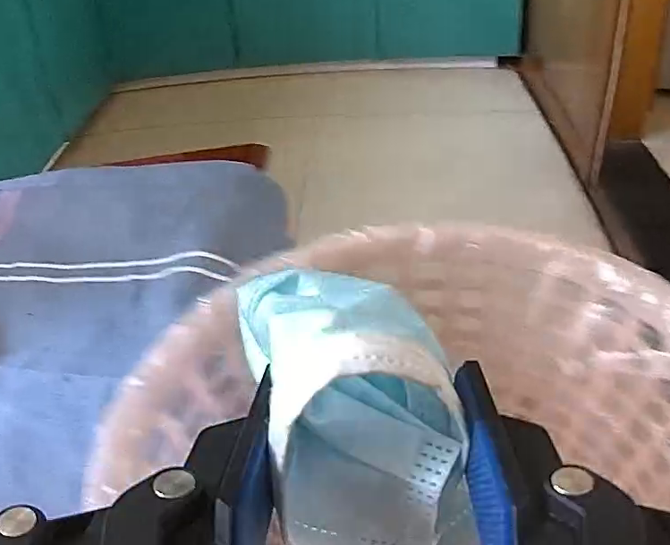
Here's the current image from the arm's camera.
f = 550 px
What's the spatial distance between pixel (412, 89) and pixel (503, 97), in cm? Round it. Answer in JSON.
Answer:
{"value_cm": 26}
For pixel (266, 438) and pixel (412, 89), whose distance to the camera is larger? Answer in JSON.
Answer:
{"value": "pixel (412, 89)"}
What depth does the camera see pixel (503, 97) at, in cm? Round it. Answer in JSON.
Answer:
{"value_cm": 144}
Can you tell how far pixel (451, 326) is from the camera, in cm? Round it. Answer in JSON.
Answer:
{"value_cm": 30}
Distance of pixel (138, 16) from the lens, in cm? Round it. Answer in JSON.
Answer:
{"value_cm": 148}
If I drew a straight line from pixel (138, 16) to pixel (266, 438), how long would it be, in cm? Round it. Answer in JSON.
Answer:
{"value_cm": 170}
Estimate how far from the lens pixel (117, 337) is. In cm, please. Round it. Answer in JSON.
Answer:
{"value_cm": 30}
